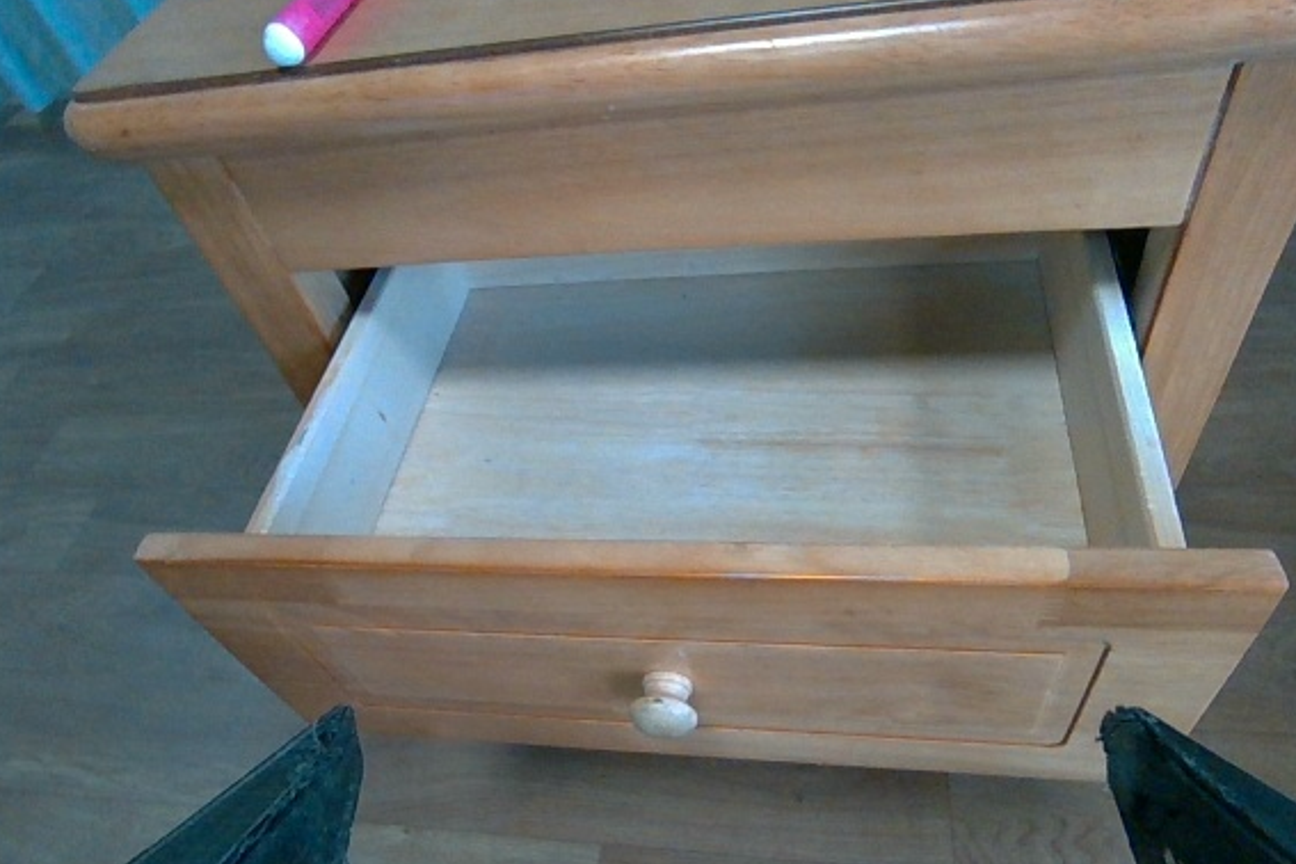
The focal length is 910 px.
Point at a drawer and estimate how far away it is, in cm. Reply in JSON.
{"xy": [595, 563], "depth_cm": 28.2}
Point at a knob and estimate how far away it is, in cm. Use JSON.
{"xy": [666, 702], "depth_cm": 31.9}
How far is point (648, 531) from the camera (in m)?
0.43
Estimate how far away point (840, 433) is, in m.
0.44
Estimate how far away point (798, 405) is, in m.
0.46
